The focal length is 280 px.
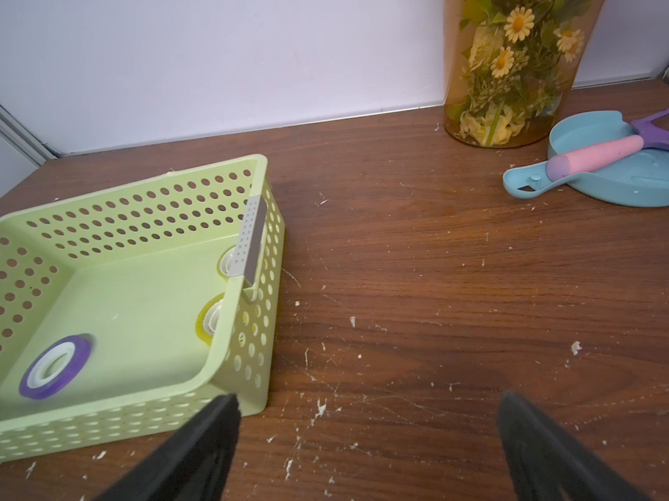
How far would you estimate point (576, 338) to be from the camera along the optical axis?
19.1 centimetres

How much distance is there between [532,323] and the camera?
206mm

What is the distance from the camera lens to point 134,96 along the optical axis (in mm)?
541

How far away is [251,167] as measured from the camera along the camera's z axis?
304 mm

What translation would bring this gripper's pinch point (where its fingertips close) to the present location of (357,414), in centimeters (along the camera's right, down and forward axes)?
(0.4, 5.8, 10.6)

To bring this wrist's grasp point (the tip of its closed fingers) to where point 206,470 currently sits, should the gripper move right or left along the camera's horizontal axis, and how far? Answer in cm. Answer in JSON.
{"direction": "left", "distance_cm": 4.9}

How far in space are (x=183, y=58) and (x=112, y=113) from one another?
0.207m

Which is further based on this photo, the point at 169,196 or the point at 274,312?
the point at 169,196

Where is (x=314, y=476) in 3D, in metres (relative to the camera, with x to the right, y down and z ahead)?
(-0.012, 0.138, 0.184)

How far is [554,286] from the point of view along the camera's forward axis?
219 millimetres

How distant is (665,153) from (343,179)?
354mm

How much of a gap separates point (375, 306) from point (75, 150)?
0.761 meters

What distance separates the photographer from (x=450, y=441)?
175 mm

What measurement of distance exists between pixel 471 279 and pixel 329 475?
0.179 metres

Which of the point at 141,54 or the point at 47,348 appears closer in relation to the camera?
the point at 47,348

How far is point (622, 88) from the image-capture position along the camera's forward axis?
0.371 meters

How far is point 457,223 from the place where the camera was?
0.935 ft

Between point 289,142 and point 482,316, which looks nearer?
point 482,316

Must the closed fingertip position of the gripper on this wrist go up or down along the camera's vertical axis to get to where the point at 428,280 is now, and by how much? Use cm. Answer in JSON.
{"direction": "up", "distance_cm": 2.6}

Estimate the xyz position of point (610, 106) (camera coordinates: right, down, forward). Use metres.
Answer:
(0.374, -0.183, 0.351)

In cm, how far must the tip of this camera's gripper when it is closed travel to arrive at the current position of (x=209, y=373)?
10.0

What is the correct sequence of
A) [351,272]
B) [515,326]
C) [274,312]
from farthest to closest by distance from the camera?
1. [351,272]
2. [274,312]
3. [515,326]

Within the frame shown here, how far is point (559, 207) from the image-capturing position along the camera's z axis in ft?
0.876

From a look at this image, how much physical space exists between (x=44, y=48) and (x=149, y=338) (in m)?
0.541

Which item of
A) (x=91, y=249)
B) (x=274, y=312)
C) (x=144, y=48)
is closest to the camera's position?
(x=274, y=312)

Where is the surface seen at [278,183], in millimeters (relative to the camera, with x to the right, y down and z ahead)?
(-78, -89, 411)

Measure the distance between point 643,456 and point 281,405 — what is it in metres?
0.228
